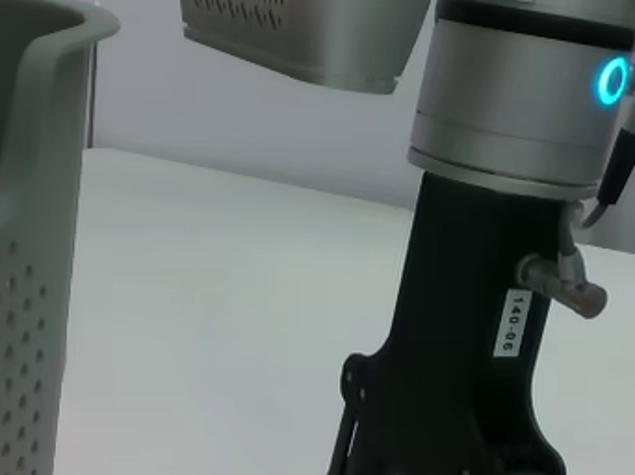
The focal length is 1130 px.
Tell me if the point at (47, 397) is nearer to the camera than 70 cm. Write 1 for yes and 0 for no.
1
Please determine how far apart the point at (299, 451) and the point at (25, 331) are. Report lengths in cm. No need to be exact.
~20 cm.
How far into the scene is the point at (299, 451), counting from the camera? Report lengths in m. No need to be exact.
~0.49 m.
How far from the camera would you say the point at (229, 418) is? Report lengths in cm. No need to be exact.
~51 cm.
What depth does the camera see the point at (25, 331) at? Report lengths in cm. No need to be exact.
~32 cm.
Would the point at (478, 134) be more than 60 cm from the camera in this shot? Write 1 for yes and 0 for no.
0
